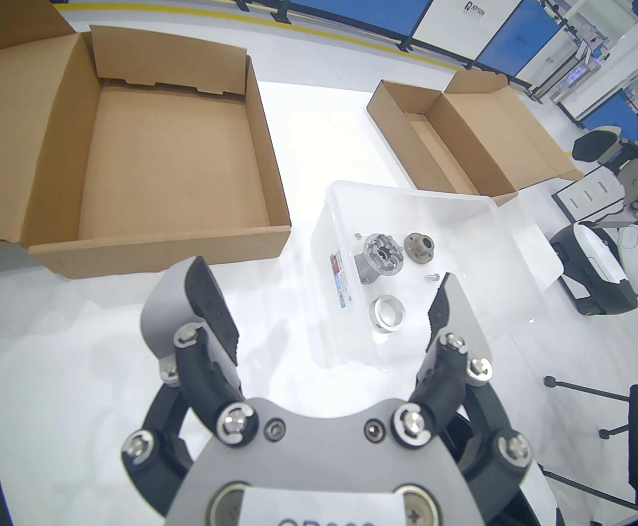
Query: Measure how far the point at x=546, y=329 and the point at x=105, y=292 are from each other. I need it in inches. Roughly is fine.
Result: ~72 inches
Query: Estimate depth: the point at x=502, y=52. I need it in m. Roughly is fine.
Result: 2.23 metres from the camera.
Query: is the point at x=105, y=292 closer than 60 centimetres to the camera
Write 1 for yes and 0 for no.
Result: 1
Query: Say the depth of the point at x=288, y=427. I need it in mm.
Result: Depth: 61 millimetres.
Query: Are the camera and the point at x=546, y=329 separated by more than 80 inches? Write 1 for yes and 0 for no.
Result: 0
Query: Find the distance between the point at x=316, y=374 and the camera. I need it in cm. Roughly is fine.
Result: Approximately 27 centimetres.
